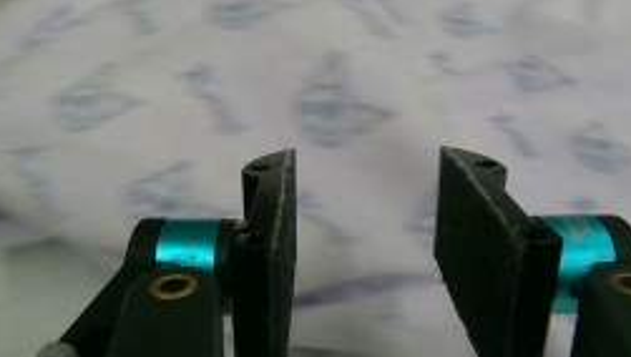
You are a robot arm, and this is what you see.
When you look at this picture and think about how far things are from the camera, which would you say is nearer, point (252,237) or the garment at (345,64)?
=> point (252,237)
